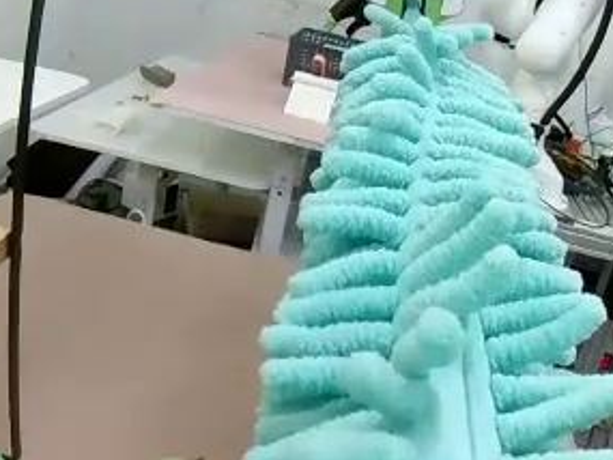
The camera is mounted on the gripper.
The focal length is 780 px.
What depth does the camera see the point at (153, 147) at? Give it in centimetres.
184.9 centimetres
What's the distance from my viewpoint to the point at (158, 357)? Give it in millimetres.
597 millimetres
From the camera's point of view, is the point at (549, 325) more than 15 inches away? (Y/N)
N
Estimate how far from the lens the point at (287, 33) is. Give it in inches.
127.0 inches
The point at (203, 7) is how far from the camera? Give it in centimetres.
320.1 centimetres
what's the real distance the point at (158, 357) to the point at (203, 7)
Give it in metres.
2.823 metres
